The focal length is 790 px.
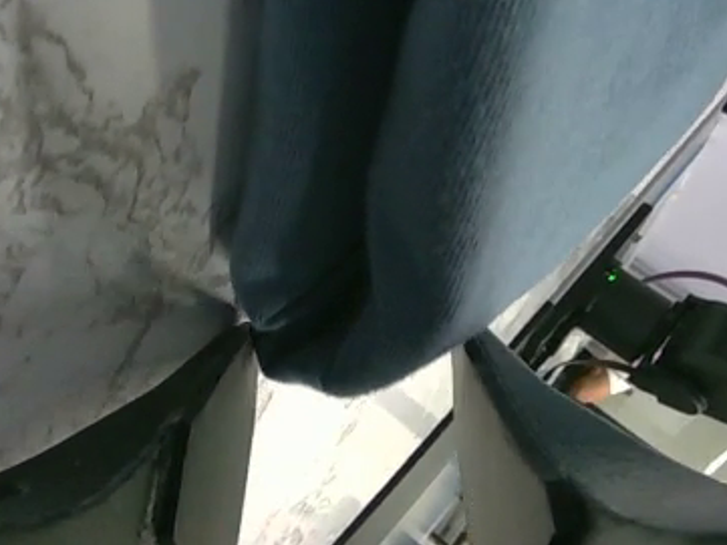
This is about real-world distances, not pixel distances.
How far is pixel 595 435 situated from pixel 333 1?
59 millimetres

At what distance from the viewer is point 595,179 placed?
13.4cm

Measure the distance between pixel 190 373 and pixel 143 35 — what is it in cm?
5.0

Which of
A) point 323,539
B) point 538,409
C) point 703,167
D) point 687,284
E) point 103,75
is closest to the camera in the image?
point 103,75

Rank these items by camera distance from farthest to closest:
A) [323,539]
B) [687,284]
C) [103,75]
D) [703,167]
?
[687,284] > [703,167] > [323,539] > [103,75]

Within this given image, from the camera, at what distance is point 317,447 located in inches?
10.28

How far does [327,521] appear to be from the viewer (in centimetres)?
36.9

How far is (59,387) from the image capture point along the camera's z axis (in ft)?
0.366

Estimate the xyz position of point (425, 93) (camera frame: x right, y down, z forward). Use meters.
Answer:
(0.007, -0.020, 0.088)

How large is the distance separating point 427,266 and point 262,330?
4.0 cm

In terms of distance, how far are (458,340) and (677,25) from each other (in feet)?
0.198

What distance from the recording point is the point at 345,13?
0.090 m

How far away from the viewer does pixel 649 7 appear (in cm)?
10.8

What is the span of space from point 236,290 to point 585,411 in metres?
0.055

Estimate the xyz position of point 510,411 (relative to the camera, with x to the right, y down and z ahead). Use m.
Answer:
(0.019, 0.017, 0.101)

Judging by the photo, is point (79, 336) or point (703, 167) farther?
point (703, 167)

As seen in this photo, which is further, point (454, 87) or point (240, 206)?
point (240, 206)

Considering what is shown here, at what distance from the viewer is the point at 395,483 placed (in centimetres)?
49.0

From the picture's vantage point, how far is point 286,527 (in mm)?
304

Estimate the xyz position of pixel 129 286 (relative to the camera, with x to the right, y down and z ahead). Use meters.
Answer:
(-0.033, 0.002, 0.110)

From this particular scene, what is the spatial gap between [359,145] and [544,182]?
1.05 inches

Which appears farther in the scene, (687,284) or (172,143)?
(687,284)

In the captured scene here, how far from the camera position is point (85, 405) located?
0.397 ft
